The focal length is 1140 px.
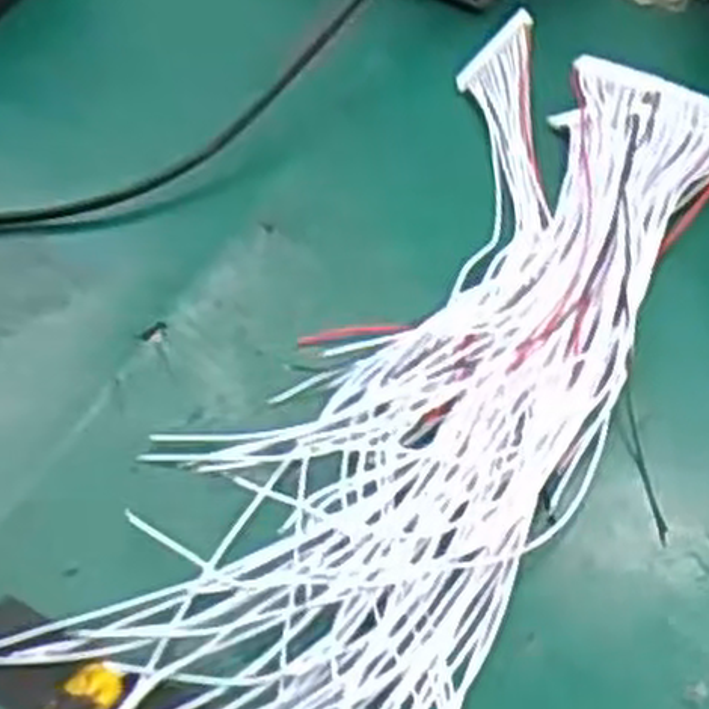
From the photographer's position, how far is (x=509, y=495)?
386 millimetres

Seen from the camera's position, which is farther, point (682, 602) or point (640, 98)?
point (640, 98)

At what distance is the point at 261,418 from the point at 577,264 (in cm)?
13.8

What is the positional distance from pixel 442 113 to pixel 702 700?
29.8 centimetres

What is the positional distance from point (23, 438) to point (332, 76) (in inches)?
9.24

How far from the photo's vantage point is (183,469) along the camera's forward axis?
391 millimetres

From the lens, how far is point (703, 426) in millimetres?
414

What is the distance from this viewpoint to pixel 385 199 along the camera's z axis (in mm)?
497

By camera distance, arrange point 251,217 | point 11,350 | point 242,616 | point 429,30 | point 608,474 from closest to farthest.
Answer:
point 242,616
point 608,474
point 11,350
point 251,217
point 429,30

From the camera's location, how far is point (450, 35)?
576mm

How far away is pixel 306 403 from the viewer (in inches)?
16.35

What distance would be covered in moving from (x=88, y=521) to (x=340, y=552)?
0.274 ft

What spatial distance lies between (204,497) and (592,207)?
0.675 feet

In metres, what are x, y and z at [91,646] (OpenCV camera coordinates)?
(-0.078, 0.088, 0.349)

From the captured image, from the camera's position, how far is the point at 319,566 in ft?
1.185

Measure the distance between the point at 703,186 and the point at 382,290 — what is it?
15.1cm

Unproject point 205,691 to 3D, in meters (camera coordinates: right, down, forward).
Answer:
(-0.043, 0.099, 0.334)

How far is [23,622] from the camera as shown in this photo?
0.361m

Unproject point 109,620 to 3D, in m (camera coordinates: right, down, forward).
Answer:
(-0.074, 0.082, 0.357)

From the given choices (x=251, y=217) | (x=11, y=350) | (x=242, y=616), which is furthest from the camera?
(x=251, y=217)

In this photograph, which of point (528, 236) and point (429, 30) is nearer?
point (528, 236)

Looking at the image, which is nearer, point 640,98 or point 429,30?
point 640,98

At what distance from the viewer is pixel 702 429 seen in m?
0.413
